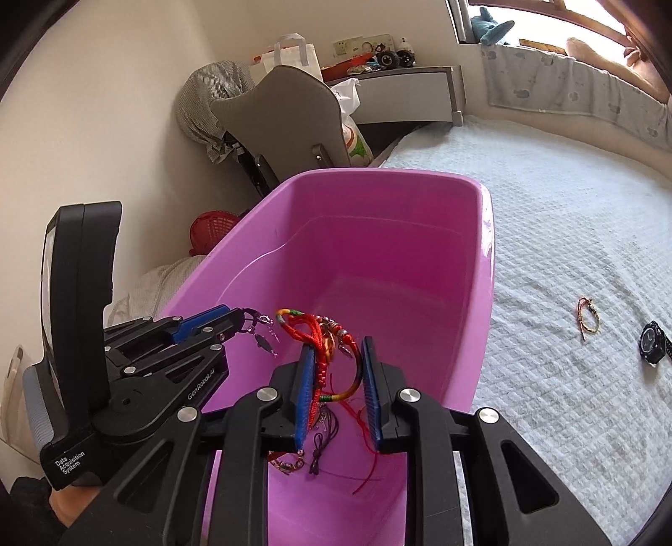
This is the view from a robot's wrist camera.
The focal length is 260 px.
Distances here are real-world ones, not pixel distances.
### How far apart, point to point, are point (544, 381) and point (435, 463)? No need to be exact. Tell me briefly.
Just about 31 cm.

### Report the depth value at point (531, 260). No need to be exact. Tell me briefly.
35 cm from the camera.

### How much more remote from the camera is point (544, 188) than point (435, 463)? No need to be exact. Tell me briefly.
41 cm.

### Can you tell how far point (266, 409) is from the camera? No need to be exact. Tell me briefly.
Roughly 7 cm from the viewpoint.

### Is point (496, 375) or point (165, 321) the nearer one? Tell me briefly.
Pretty sure it's point (165, 321).

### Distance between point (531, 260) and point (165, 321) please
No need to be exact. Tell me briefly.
It comes to 50 cm.

